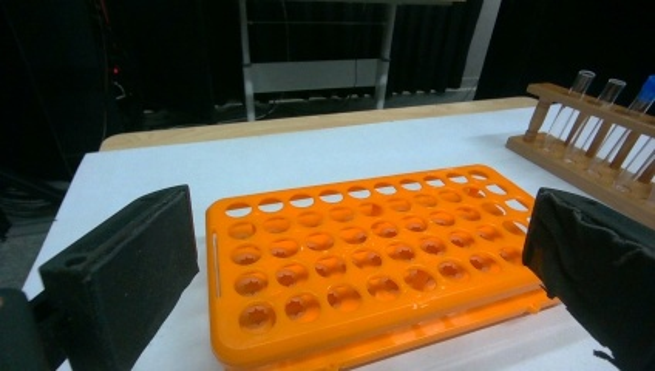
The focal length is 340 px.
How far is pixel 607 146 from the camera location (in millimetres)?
466

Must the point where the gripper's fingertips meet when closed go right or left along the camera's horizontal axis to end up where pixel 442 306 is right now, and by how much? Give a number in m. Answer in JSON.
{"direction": "right", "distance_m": 0.052}

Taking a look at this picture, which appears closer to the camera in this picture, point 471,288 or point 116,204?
point 471,288

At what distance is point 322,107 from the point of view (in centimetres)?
222.4

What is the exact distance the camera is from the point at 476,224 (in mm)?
232

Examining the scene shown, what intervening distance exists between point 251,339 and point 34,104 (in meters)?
1.36

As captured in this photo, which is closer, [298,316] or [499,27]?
[298,316]

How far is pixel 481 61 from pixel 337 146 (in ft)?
8.77

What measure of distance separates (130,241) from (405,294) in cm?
14.8

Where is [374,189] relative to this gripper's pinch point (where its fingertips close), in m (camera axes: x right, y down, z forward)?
(0.027, -0.005, 0.150)

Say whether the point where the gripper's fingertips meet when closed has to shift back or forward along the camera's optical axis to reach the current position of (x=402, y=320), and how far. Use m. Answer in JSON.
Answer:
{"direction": "forward", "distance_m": 0.059}

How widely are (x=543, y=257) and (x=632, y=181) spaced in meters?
0.39

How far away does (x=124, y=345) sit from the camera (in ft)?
0.20

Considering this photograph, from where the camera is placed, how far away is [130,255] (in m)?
0.07

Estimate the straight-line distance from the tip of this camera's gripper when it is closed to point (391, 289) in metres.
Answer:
0.09

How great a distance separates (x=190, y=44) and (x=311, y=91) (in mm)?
926

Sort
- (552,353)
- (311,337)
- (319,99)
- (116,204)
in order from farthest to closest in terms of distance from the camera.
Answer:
(319,99)
(116,204)
(552,353)
(311,337)

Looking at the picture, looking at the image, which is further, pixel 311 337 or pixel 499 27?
pixel 499 27

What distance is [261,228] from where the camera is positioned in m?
0.22

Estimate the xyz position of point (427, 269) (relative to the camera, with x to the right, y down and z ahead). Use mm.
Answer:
(58, 48, 195)

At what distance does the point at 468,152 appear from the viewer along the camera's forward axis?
0.44 m

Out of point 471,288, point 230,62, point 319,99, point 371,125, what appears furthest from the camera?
point 319,99

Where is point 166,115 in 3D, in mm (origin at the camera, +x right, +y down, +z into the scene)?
(-920, -406, 1902)

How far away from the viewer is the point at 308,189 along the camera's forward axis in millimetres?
259

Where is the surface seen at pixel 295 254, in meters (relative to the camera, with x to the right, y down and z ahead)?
(-0.019, 0.041, 0.202)

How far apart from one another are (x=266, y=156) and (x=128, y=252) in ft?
1.11

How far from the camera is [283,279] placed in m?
0.19
